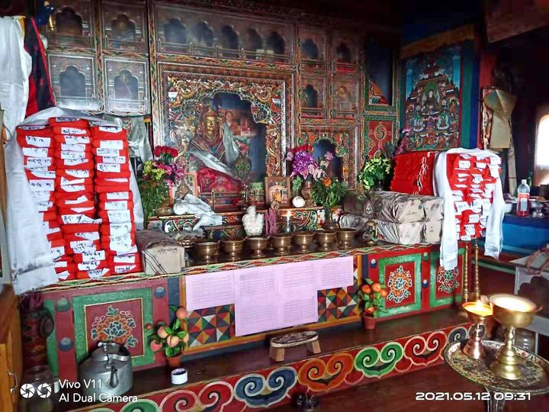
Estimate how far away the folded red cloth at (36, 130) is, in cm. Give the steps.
Edges: (16, 130), (51, 131)
Actual span ≈ 25.9 cm
Span in pixels = √((51 - 16)² + (131 - 130)²) = 35 px
Focal length ≈ 410 px
Depth = focal length · actual span / span in pixels = 410 · 25.9 / 35 = 303.4 cm
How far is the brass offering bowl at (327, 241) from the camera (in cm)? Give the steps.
Edges: (325, 230), (325, 250)
Actual span ≈ 22.3 cm
Span in pixels = 250 - 230 = 20 px
Depth = focal length · actual span / span in pixels = 410 · 22.3 / 20 = 457.1 cm
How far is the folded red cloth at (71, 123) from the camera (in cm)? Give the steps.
Edges: (48, 122), (89, 123)
Actual span ≈ 30.5 cm
Span in pixels = √((89 - 48)² + (123 - 122)²) = 41 px
Depth = focal length · actual span / span in pixels = 410 · 30.5 / 41 = 305.0 cm
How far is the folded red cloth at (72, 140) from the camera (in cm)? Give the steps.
Edges: (53, 139), (90, 140)
Actual span ≈ 28.0 cm
Span in pixels = √((90 - 53)² + (140 - 139)²) = 37 px
Depth = focal length · actual span / span in pixels = 410 · 28.0 / 37 = 310.3 cm
